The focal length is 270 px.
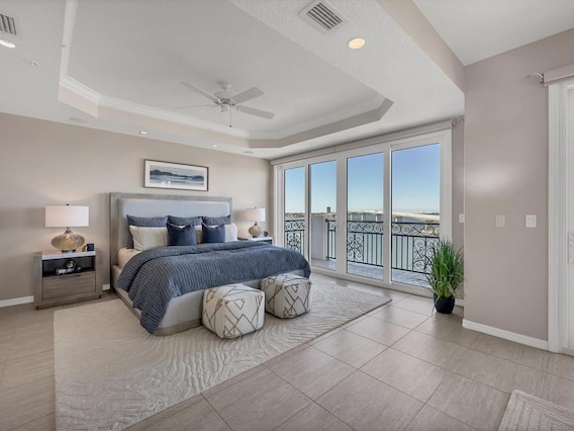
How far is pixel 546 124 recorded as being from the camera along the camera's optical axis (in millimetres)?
2439

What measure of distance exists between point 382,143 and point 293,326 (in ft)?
10.6

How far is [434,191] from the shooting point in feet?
13.2

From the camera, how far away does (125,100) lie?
4003 millimetres

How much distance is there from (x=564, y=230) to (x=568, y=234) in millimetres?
51

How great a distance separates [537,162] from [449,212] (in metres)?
1.34

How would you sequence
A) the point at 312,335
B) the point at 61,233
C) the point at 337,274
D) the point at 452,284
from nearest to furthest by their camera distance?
the point at 312,335 → the point at 452,284 → the point at 61,233 → the point at 337,274

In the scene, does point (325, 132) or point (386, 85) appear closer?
point (386, 85)

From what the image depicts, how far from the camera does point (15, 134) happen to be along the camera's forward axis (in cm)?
374

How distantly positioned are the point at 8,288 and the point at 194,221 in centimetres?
256

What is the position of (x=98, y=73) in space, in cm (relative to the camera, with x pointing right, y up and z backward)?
(-216, 163, -319)

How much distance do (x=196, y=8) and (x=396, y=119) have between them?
9.22 ft

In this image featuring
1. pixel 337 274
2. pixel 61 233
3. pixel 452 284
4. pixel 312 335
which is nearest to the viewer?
pixel 312 335

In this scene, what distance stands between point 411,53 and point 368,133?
7.39 ft

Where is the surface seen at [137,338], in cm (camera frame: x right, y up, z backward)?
(-147, -121, -273)

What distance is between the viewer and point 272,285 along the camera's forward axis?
3293 millimetres

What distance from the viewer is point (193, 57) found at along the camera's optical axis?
9.23 ft

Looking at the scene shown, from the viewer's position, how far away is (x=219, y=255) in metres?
3.49

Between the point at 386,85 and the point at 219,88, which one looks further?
the point at 219,88

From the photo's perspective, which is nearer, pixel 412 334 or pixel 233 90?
pixel 412 334

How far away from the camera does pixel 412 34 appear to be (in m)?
2.05

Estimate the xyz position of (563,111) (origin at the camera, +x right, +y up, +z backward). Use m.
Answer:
(2.45, 0.92, -2.38)

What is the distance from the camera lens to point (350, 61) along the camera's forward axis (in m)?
2.33
